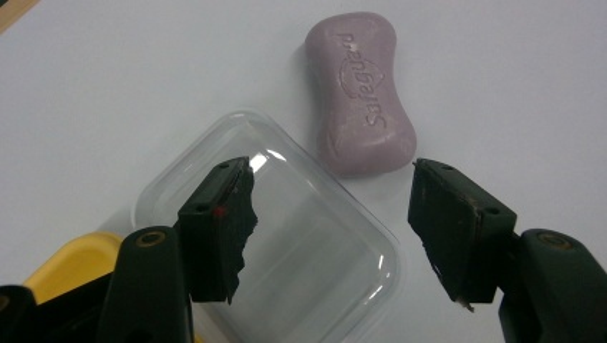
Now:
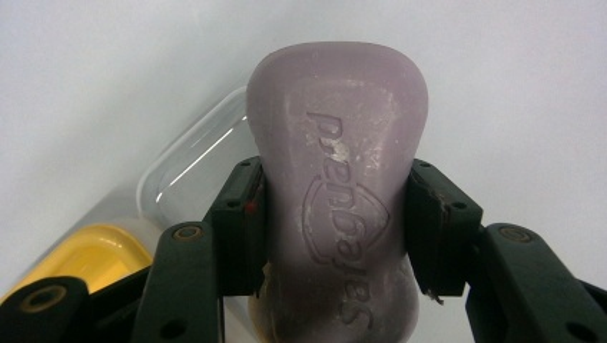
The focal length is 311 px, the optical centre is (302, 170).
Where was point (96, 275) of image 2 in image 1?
hidden
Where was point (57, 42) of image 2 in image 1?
[84, 98]
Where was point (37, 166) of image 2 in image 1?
[51, 199]
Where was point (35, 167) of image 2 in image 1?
[48, 200]
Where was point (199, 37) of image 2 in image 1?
[196, 85]
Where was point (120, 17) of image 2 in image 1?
[135, 76]
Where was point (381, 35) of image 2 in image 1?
hidden
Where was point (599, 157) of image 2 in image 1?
[554, 152]
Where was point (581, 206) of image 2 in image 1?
[552, 198]
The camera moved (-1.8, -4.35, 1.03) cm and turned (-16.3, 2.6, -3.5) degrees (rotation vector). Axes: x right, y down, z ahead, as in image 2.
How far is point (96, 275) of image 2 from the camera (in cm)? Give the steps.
Same point in image 1: hidden, so can't triangulate
Depth ≈ 16.1 cm
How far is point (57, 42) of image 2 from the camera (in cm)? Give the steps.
Same point in image 1: (84, 98)
Lens distortion: small
With the camera's turn undone = (84, 98) rotated by (16.3, -2.6, 3.5) degrees = (41, -26)
Parallax in y = -26 - 42 = -68 px
Pixels from centre = -26 - 170 = -196 px
Depth = (focal length · move down - pixels from centre · move ahead) / parallax = (311 · (-4.35) - (-196) · 1.03) / (-68) = (-1352.85 - (-201.88)) / (-68) = -1150.97 / (-68) = 16.9 cm
